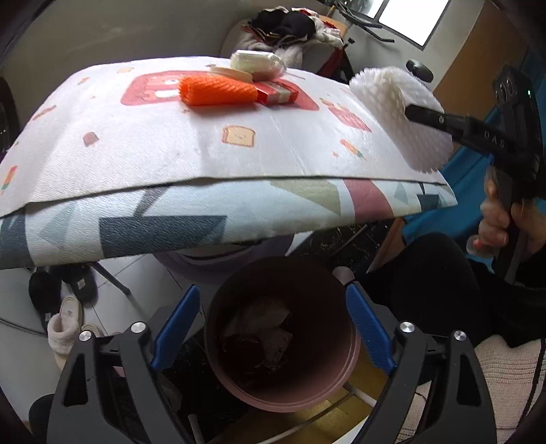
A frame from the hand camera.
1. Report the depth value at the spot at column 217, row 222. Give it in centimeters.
17.9 cm
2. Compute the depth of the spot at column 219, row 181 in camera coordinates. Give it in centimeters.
19.7 cm
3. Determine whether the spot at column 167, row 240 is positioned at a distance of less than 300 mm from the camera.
Yes
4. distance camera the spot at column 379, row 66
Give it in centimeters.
111.5 cm
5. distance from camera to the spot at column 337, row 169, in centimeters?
26.2 cm
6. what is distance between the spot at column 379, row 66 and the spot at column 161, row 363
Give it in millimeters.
1897 mm
